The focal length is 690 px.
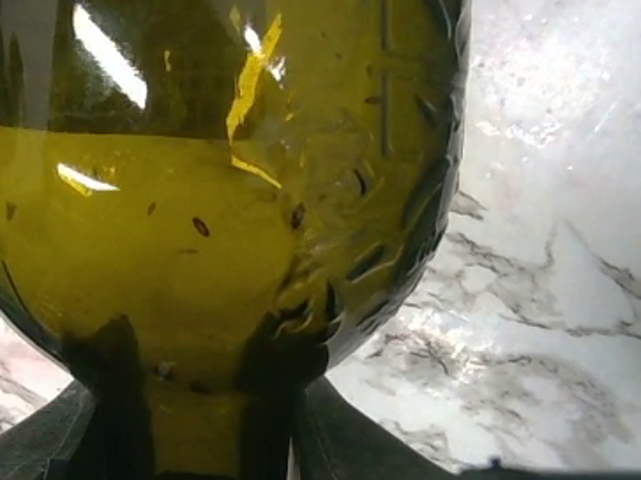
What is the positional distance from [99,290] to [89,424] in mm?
31

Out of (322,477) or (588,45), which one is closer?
(322,477)

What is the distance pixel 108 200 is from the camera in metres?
0.071

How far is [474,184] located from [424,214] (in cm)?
14.7

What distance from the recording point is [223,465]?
0.287ft

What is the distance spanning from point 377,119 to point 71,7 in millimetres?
34

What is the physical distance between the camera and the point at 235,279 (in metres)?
0.074

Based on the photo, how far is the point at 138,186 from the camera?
0.231ft

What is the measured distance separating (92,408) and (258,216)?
4.8cm

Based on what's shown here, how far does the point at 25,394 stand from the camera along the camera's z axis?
25.0 cm

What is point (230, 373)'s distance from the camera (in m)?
0.082

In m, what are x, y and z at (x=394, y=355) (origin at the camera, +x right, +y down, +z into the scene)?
(0.025, 0.040, 0.239)

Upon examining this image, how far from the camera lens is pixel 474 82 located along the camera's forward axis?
221mm

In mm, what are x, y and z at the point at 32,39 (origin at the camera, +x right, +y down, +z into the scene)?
(-29, -20, 67)

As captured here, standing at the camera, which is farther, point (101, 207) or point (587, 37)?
point (587, 37)

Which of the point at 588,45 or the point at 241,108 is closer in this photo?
the point at 241,108

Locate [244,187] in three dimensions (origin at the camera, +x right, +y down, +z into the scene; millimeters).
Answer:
(-8, -5, 72)

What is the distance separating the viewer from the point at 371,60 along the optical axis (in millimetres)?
75

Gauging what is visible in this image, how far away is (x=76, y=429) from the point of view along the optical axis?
9.2 cm

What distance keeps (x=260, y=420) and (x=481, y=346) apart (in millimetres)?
160
